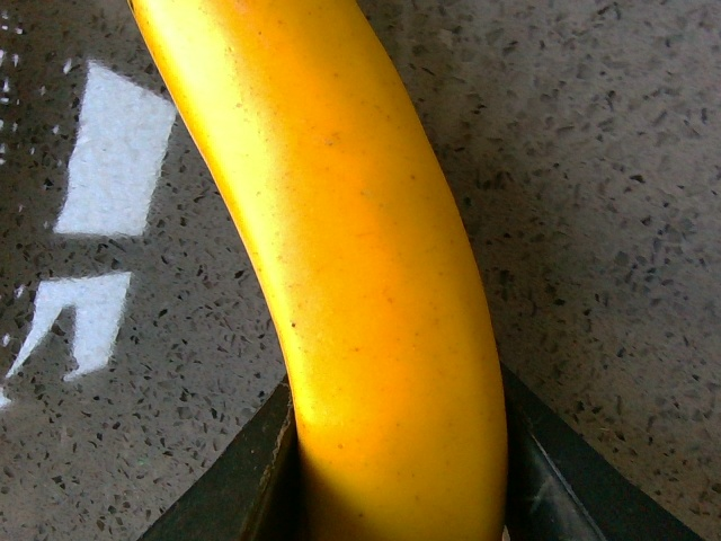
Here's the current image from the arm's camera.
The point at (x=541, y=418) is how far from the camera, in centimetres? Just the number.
7.8
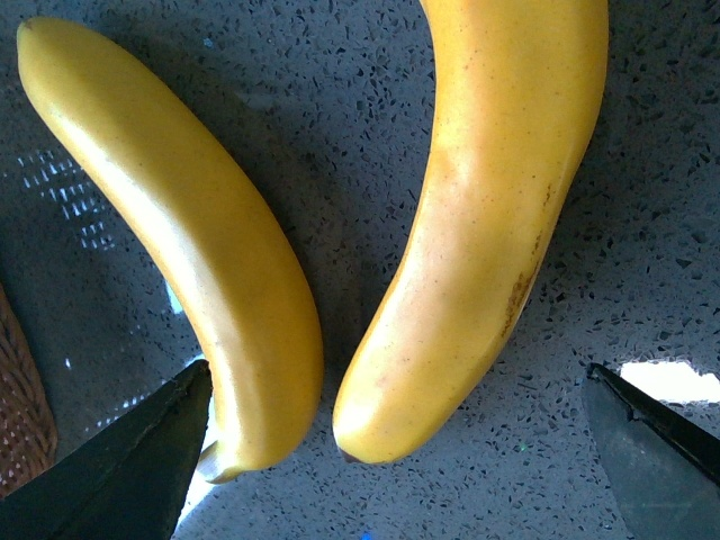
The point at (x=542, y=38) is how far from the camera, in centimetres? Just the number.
8.5
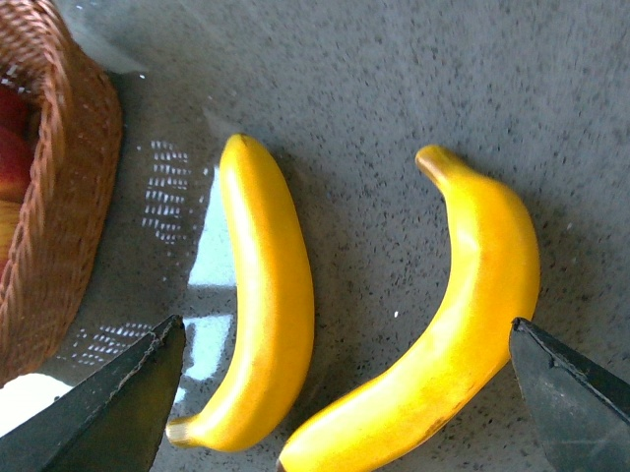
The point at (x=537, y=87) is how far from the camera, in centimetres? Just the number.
19.6
